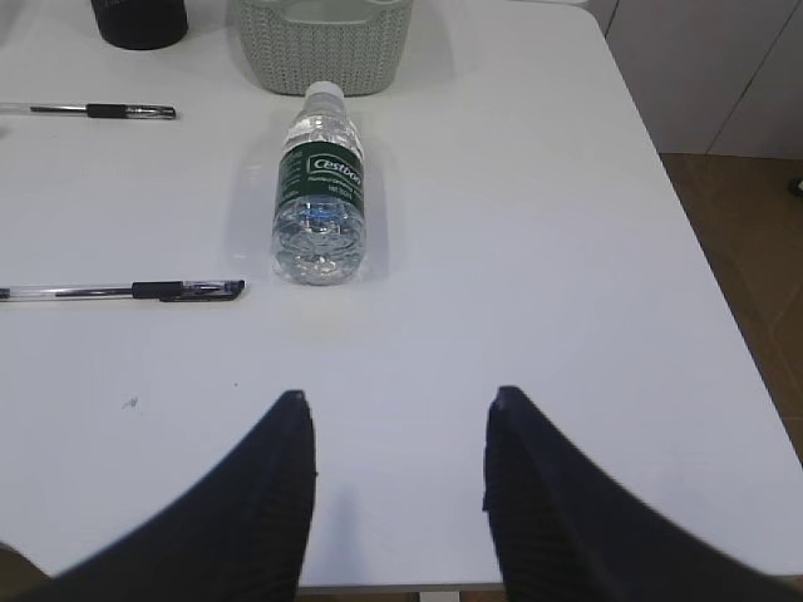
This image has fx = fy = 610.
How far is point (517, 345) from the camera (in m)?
0.400
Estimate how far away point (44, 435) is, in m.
0.336
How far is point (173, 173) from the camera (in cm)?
47.1
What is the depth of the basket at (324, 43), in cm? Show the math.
Physical size ≈ 13.5 cm
Opposite edges: (241, 48), (403, 48)
Size in the image = 403 − 241 = 162 px
Depth = focal length × physical size ÷ size in the image = 610 × 13.5 ÷ 162 = 50.8 cm
